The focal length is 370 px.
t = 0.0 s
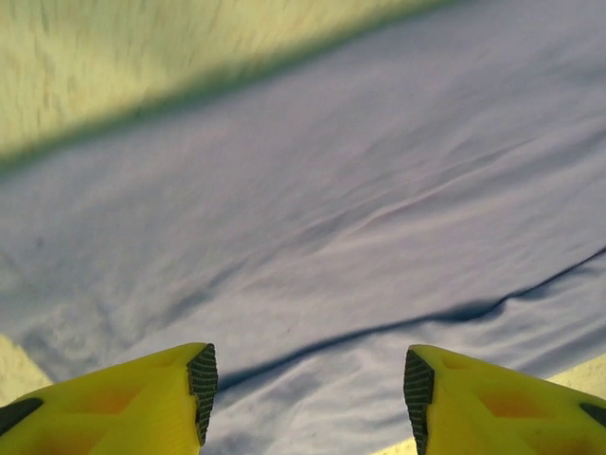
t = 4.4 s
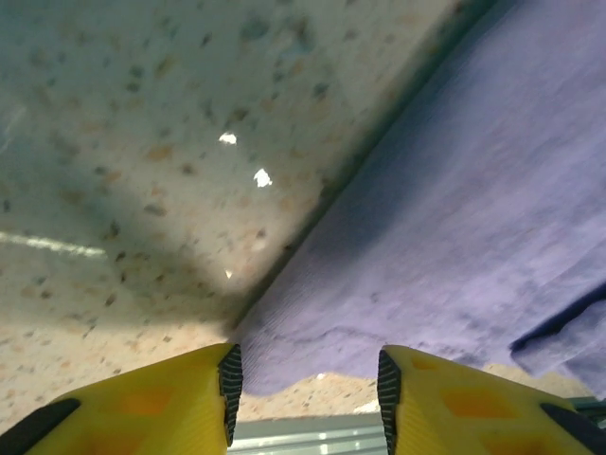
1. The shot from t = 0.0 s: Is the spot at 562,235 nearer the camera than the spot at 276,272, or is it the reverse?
The spot at 276,272 is in front.
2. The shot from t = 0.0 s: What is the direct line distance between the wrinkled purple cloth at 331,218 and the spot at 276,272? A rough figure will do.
roughly 4 cm
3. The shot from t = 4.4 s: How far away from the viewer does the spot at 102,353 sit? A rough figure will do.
It's about 10 cm away.
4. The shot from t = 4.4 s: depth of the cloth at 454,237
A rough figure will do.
Around 10 cm.
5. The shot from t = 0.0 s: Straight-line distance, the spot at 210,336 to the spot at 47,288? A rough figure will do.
8 cm or so.
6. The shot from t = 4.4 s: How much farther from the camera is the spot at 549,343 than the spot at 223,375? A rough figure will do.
11 cm more distance.
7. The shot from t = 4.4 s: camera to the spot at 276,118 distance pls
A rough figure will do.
The depth is 6 cm.
